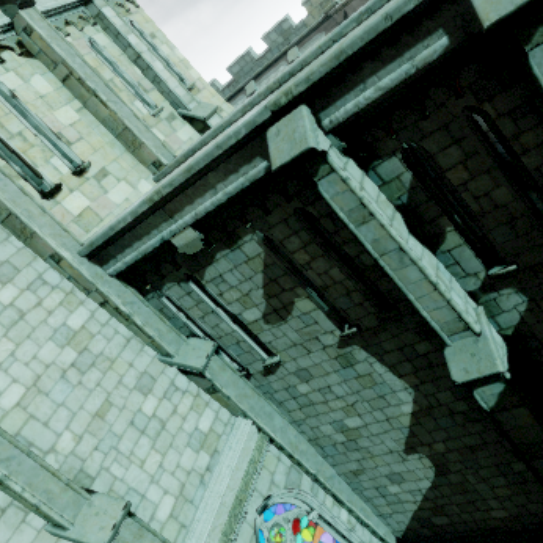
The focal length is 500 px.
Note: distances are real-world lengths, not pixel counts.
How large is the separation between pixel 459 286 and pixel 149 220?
5.36 meters

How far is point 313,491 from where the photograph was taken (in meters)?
12.1

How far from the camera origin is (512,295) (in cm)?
777

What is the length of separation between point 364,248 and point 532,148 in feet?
9.03

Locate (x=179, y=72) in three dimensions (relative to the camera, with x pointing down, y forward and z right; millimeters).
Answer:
(-6080, 14801, -2763)

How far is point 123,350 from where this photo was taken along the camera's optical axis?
34.4ft

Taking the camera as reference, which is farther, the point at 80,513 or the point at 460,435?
the point at 460,435

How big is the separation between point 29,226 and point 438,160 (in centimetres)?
732

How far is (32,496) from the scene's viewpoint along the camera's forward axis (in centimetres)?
838

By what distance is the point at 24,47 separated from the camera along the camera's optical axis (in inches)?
449

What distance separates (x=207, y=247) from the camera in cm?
923

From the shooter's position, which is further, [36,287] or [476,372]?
[36,287]

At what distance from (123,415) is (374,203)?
20.2 ft

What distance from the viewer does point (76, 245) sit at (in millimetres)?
10103

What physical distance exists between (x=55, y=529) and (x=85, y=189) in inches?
246

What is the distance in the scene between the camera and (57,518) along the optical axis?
8528mm

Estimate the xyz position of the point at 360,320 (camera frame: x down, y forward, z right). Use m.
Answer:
(0.83, 9.29, 1.65)

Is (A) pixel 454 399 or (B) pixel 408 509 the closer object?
(A) pixel 454 399

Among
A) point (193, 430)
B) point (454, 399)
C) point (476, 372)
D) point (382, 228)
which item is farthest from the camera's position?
point (193, 430)

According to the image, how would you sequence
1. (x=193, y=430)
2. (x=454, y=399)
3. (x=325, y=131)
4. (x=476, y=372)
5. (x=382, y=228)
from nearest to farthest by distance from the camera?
(x=325, y=131), (x=382, y=228), (x=476, y=372), (x=454, y=399), (x=193, y=430)

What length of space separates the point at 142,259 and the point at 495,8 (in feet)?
24.5

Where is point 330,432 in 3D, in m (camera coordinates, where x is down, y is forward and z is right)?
(3.37, 11.63, 1.36)

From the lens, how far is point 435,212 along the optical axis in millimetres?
7253
